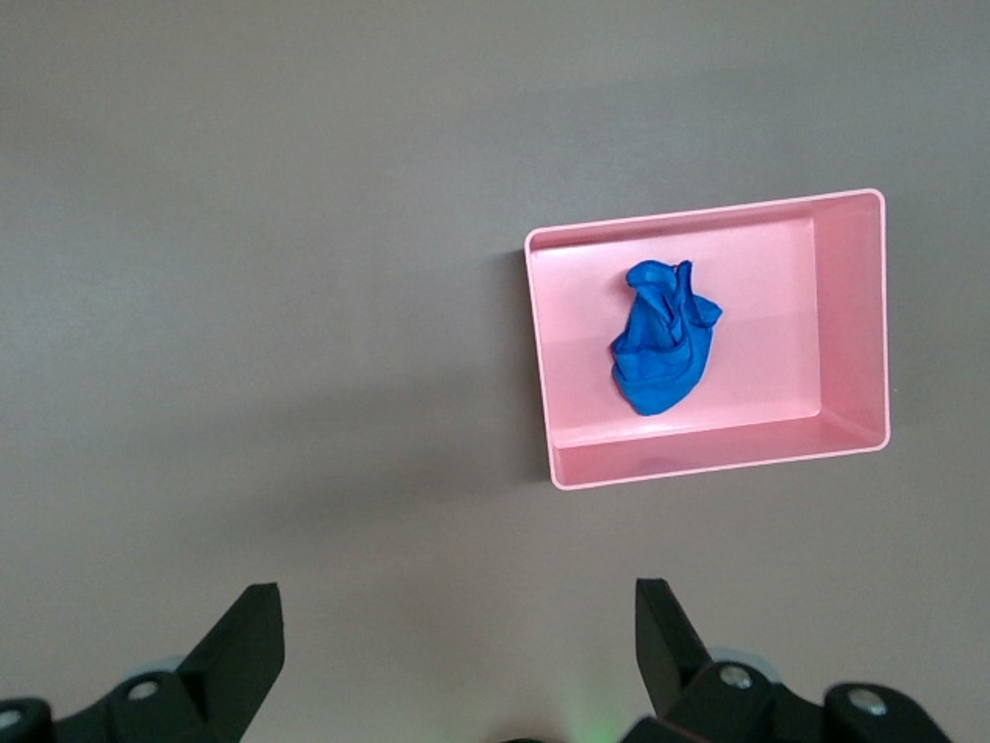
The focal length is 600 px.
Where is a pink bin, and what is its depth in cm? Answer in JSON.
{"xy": [696, 458], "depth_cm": 59.0}
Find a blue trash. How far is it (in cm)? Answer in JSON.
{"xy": [664, 356], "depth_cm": 61.4}
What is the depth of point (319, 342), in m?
0.635
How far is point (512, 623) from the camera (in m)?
0.694
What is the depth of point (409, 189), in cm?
61.0
